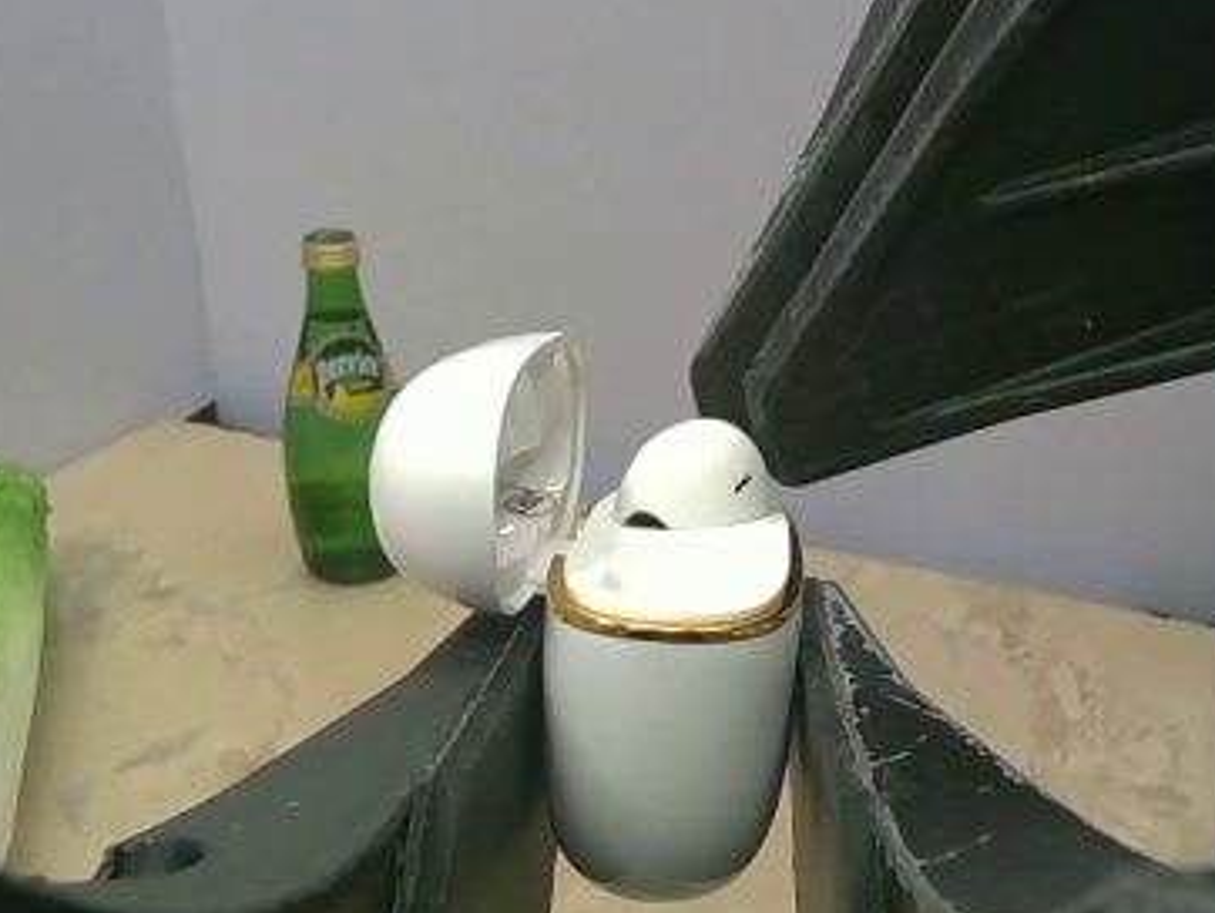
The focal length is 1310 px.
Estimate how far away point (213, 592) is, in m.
0.691
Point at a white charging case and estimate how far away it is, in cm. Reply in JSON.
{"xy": [672, 626], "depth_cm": 10.6}
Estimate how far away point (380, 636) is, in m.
0.659
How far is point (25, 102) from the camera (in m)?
0.750
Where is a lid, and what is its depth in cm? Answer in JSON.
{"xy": [478, 458], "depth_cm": 11.0}
